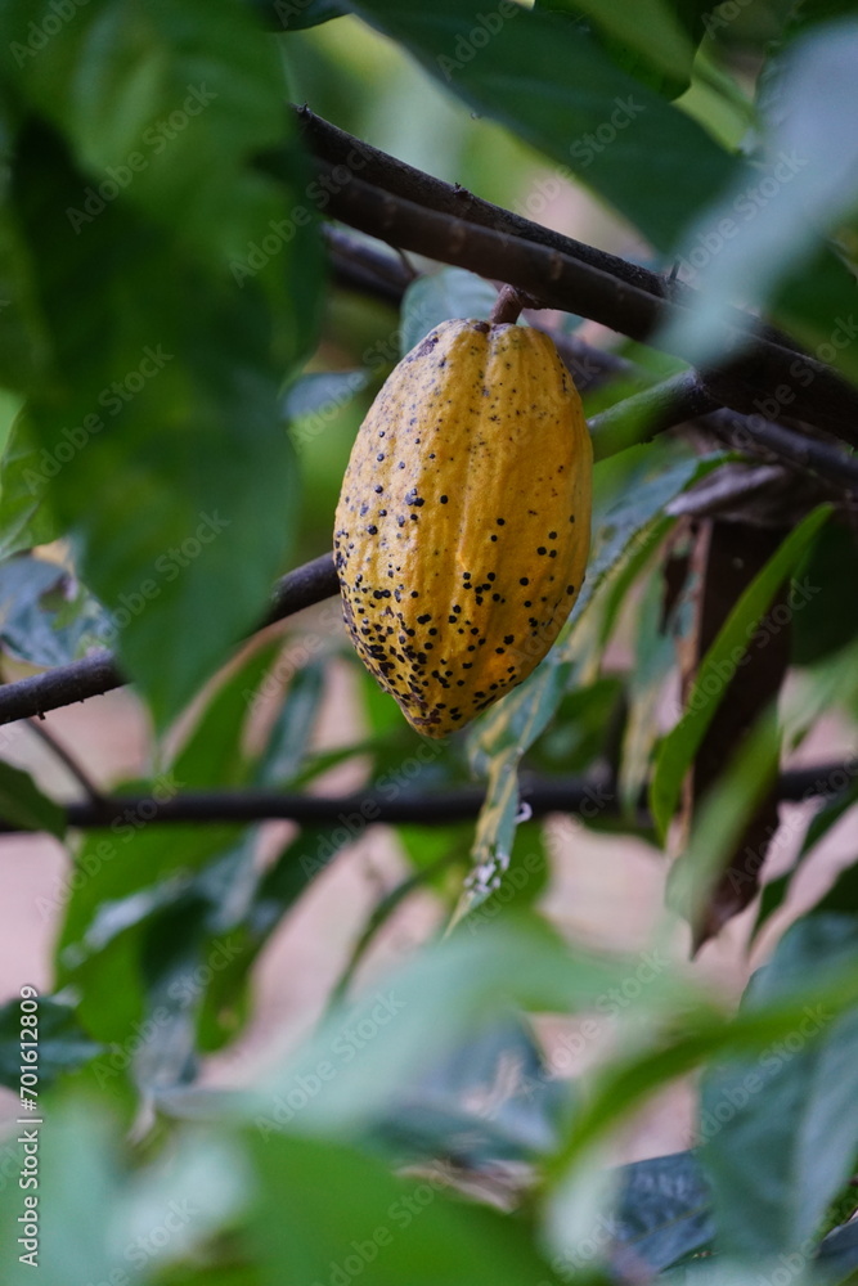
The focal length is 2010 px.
How far back from the lens is the yellow cacao pod at 466,521 in cm? No need to be exact. Around 67 cm.
Which has the larger distance to the camera, pixel 326,391 or the blurred green leaf at 438,1016? Pixel 326,391.
Need depth of pixel 614,157 from the camera. [cm] No need to be exact. Around 46 cm.
Camera distance of pixel 88,1 in cm? No need to be exact. Around 48 cm.
How much distance separates the camera from pixel 490,257 in cm? No need to be exact. Around 64 cm.
I need the actual distance from the yellow cacao pod at 466,521 to the blurred green leaf at 438,1016, not the on-screen one. [cm] No need to be exact. Around 23 cm.
